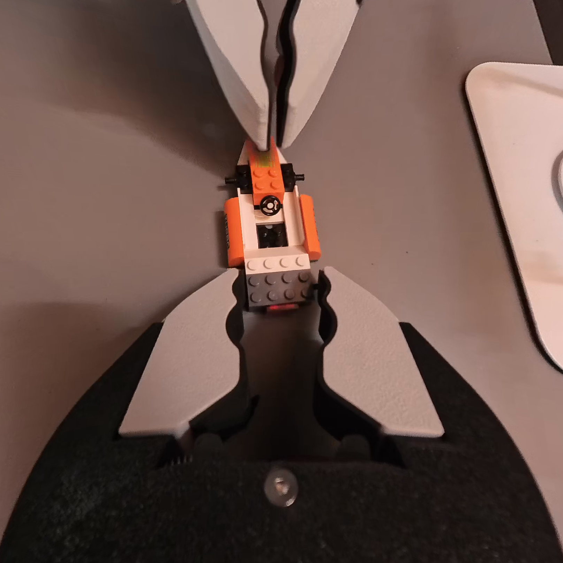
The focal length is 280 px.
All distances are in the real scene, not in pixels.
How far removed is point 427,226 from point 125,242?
173 millimetres

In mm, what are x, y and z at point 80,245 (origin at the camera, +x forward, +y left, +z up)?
(146, 103, 18)

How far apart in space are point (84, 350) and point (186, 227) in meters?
0.08

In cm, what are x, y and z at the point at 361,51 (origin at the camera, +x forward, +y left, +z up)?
(20.8, -5.8, 16.4)

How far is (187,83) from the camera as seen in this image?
0.601ft

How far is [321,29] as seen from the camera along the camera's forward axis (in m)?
0.11

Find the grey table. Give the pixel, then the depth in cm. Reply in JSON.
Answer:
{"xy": [73, 208], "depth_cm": 15.1}

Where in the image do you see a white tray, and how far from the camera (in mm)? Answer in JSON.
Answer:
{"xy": [526, 208], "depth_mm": 179}

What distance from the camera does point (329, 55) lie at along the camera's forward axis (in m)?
0.12

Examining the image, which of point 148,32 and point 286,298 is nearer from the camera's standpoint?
point 286,298

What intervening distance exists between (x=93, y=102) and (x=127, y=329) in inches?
5.48

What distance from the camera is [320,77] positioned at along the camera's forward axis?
119mm

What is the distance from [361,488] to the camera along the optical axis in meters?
0.05

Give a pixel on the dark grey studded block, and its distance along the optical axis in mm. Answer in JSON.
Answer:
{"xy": [278, 288], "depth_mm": 135}

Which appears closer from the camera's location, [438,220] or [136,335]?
[136,335]

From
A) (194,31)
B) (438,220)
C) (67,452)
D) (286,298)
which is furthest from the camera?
(194,31)

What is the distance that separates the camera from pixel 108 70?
179mm

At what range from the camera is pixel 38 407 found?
0.12 m

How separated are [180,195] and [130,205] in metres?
0.03

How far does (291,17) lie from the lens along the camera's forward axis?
106mm
